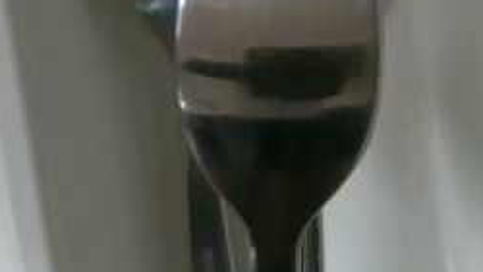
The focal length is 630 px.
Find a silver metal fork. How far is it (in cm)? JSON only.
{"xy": [281, 16], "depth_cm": 8.5}
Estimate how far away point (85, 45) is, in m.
0.14
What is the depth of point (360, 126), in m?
0.09
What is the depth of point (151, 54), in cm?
14.6
